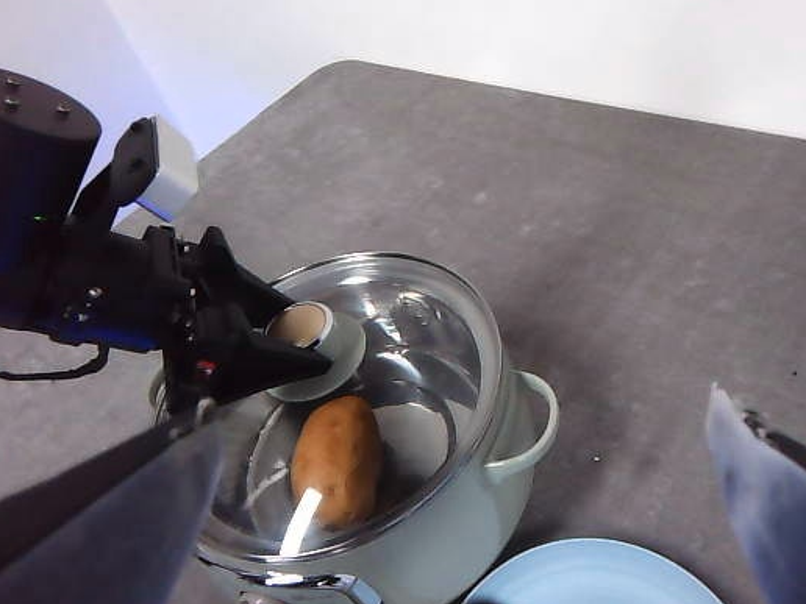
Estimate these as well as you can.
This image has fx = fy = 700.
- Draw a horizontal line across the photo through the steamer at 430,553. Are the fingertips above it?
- Yes
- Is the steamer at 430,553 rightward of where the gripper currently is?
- No
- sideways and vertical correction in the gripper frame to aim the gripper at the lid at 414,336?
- Left: 4.4 centimeters, then down: 16.7 centimeters
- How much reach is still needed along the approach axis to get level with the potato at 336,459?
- About 27.8 centimeters
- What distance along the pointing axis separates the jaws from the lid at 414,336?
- About 39.0 centimeters
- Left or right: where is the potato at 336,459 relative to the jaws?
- Left
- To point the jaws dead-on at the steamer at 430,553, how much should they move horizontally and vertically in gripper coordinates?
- Left: 2.4 centimeters, then down: 23.2 centimeters
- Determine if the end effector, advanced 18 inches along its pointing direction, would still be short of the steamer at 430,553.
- No
